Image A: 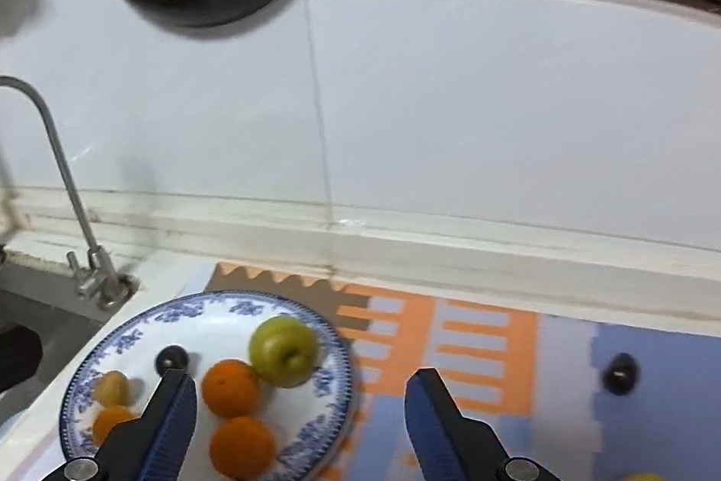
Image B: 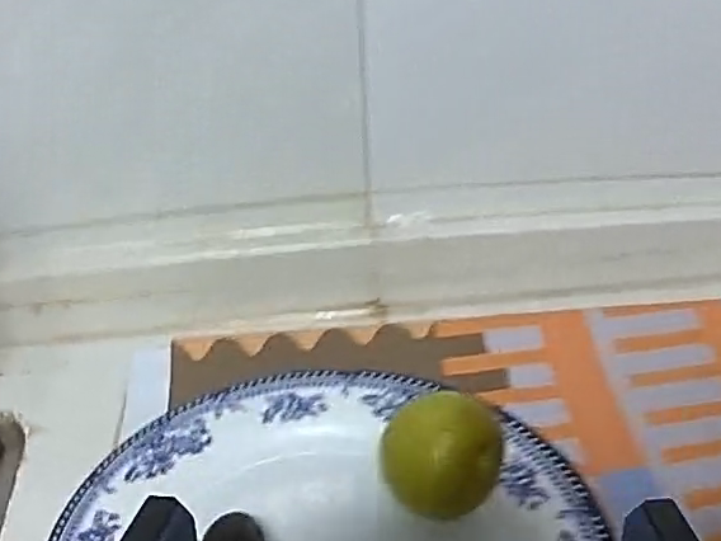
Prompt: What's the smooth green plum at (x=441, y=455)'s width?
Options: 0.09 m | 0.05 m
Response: 0.05 m

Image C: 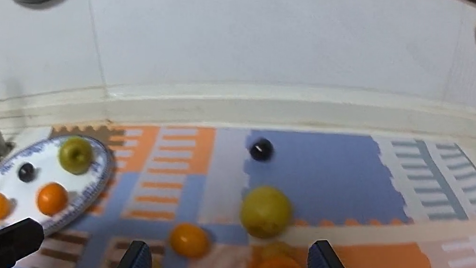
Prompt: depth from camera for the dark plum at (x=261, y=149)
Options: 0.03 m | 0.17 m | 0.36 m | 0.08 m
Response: 0.36 m

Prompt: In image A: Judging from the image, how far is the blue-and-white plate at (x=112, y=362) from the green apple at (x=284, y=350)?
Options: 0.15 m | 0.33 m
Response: 0.15 m

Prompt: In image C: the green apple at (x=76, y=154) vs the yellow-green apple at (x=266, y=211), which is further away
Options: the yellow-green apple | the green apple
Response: the green apple

